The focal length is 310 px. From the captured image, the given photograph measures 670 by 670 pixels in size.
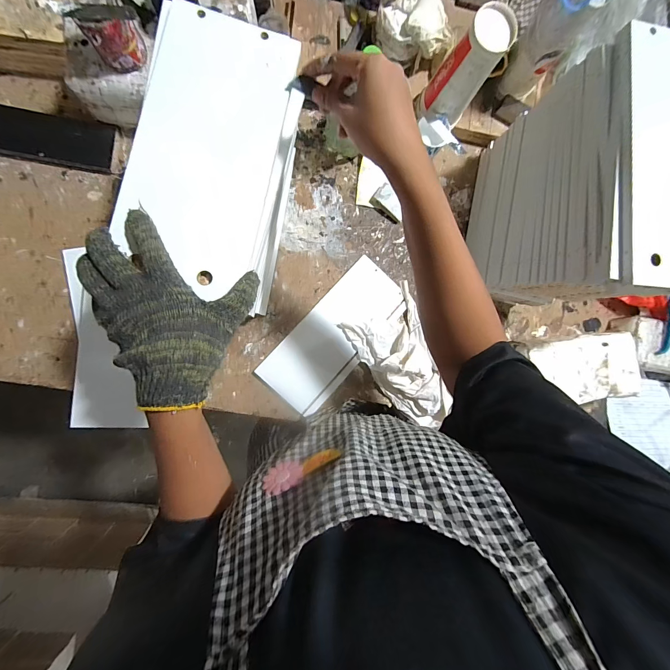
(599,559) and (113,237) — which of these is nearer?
(599,559)

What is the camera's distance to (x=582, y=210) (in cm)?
39.0

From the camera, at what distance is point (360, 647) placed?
6.31 inches

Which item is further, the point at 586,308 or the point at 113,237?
the point at 586,308

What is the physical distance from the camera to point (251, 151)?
0.351 meters

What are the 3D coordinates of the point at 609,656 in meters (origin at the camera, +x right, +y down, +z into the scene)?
(0.125, 0.146, 0.142)

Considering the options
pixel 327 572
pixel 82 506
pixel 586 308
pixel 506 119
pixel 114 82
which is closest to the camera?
pixel 327 572

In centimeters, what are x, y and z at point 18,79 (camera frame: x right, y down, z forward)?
(-50.0, -40.4, 49.7)

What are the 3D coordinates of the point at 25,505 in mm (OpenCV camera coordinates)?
(-1014, 559, 1028)

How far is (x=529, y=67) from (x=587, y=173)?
0.283 metres

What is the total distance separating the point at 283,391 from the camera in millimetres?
557

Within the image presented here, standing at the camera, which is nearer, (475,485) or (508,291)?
(475,485)

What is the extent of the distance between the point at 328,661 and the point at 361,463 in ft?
0.376

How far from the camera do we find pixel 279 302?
57.3cm

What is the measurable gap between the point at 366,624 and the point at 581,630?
0.104m

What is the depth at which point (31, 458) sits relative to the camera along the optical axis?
1.098 meters

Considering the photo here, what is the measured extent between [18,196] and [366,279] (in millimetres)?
580

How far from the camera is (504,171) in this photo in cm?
54.9

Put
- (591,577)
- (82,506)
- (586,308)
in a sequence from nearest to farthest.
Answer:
(591,577)
(586,308)
(82,506)

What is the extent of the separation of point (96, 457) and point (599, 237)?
151.5 cm

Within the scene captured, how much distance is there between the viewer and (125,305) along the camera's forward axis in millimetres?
269

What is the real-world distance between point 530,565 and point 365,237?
0.532 m

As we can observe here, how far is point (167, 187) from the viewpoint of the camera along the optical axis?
320 millimetres
